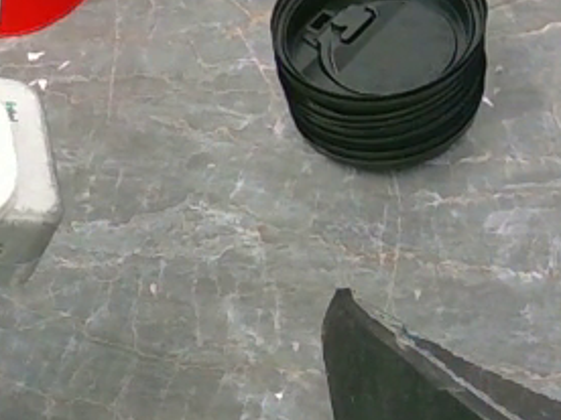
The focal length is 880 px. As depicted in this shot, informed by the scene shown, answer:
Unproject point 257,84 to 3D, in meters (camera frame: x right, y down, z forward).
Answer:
(-0.014, -0.068, 0.482)

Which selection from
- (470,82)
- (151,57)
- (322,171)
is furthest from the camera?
(151,57)

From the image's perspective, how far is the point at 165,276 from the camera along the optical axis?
420mm

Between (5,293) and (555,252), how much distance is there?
0.253 m

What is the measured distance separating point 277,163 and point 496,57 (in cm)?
12.2

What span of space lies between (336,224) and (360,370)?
293 mm

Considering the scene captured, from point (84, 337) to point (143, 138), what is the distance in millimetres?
119

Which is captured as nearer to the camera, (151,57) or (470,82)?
(470,82)

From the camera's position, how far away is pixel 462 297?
0.403 metres

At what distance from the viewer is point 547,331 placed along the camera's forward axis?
1.283ft

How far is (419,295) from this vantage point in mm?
405

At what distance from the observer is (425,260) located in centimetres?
41.4

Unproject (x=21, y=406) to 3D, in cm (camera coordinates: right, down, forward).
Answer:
(-11.8, 9.1, 38.8)

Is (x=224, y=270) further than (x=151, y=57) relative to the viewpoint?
No

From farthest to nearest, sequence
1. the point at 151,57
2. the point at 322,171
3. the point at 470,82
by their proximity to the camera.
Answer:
the point at 151,57
the point at 322,171
the point at 470,82

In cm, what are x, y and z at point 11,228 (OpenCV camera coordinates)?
(-5.3, 0.4, 16.7)

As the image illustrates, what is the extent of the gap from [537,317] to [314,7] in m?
0.173

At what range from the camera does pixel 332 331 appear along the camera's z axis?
0.496ft

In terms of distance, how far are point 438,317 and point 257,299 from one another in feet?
0.254

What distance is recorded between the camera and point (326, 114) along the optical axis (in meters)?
0.408

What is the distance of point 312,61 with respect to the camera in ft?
1.387

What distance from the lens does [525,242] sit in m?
0.415
